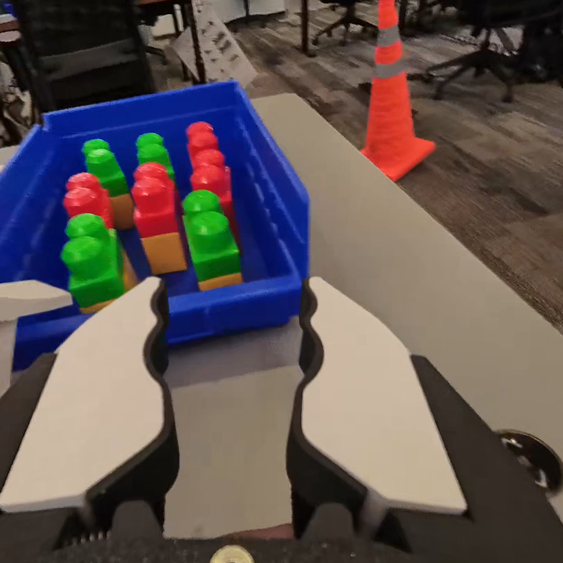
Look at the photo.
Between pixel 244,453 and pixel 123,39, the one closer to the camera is pixel 244,453.
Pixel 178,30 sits 399 cm from the camera.
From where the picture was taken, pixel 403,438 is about 7 cm away.
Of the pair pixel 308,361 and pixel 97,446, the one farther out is pixel 308,361.
